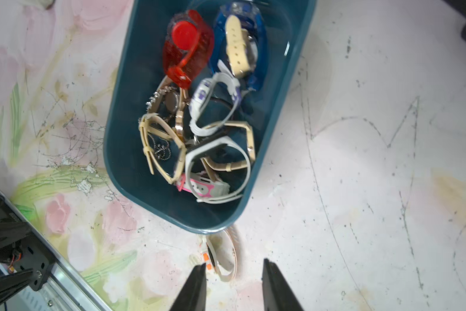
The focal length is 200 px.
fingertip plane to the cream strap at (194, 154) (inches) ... 4.6
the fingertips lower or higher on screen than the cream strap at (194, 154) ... lower
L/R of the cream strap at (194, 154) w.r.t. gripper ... left
